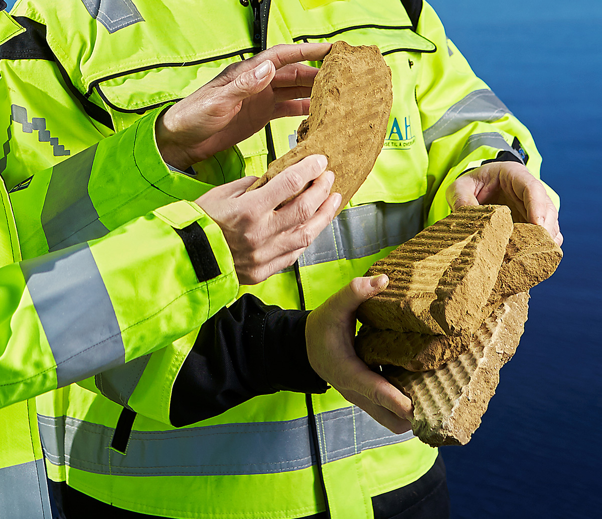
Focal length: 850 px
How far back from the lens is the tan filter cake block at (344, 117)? Approx. 74.1 cm.
